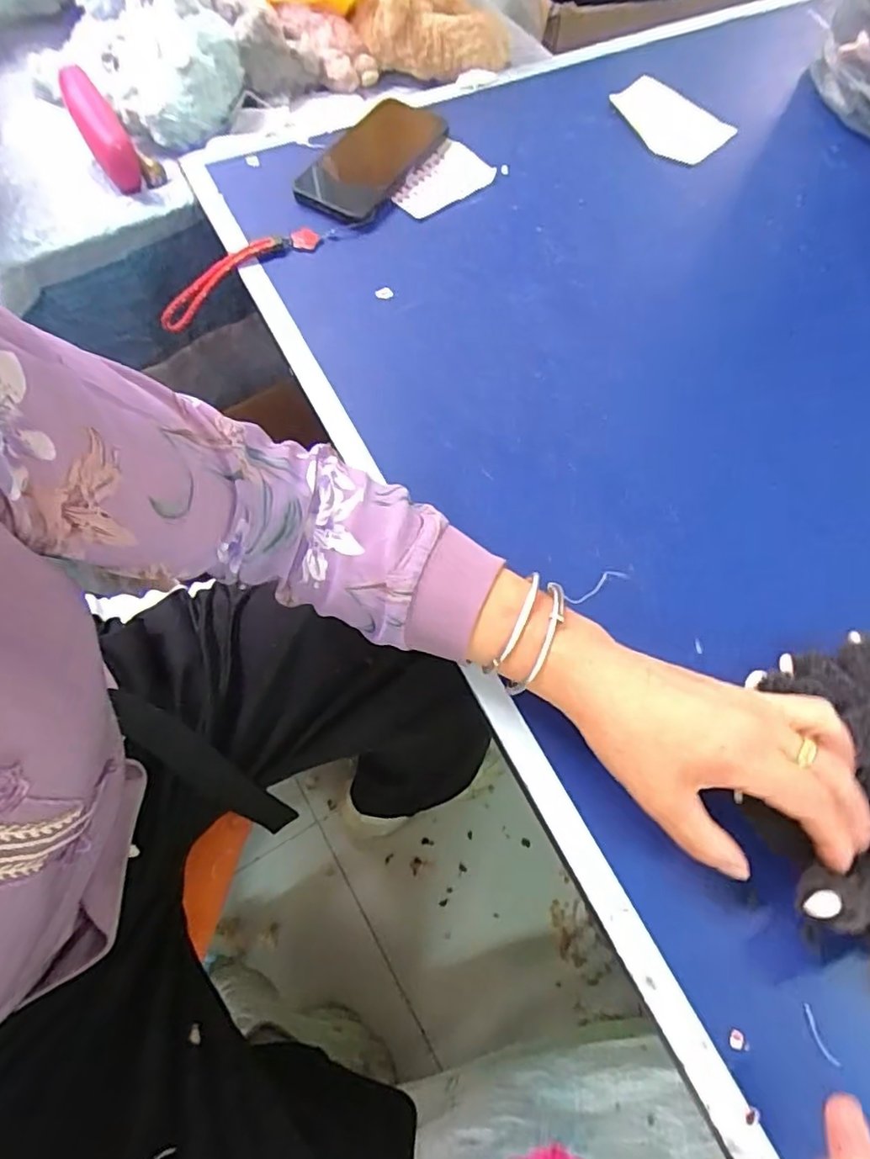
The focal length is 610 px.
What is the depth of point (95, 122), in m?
0.557
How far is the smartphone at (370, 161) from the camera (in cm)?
57.4
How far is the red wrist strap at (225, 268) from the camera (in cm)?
52.2
